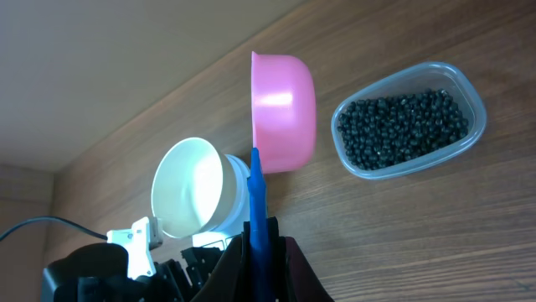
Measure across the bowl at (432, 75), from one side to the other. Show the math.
Real size: about 12.1 cm
Edge pixels: (389, 76), (426, 168)
Apparent size = sqrt((426 - 389)^2 + (168 - 76)^2) = 99 px
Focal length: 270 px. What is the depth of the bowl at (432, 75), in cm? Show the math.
Depth = focal length * real size / apparent size = 270 * 12.1 / 99 = 33.0 cm
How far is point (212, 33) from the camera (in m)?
0.581
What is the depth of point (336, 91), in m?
0.460
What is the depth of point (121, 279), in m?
0.267
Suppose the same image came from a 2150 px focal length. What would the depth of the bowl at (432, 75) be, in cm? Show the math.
Depth = focal length * real size / apparent size = 2150 * 12.1 / 99 = 262.8 cm
